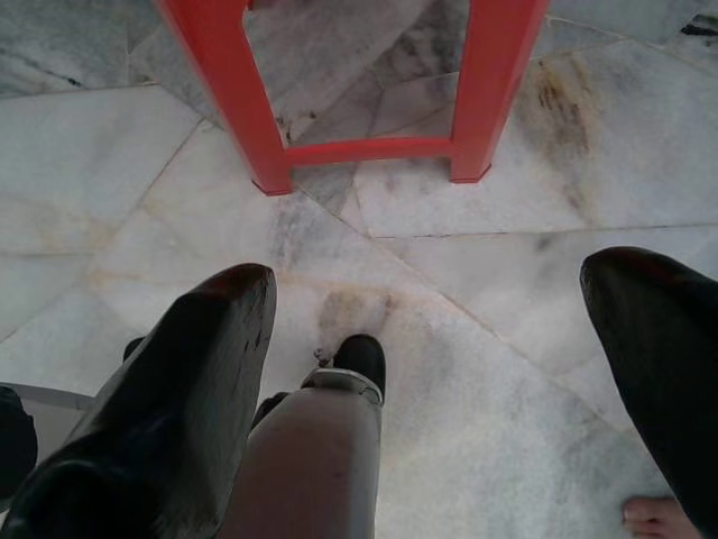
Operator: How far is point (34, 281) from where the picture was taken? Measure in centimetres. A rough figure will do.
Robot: 69 cm
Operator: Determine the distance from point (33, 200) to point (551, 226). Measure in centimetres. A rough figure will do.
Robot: 78 cm
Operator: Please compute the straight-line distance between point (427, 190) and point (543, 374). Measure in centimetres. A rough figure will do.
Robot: 30 cm
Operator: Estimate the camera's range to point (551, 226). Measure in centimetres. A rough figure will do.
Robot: 64 cm
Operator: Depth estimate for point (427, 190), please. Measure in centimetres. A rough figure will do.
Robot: 65 cm
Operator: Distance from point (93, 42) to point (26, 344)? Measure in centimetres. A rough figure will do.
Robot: 48 cm
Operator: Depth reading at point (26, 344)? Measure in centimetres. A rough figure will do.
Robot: 68 cm
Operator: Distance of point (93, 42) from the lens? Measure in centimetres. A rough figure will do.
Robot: 71 cm
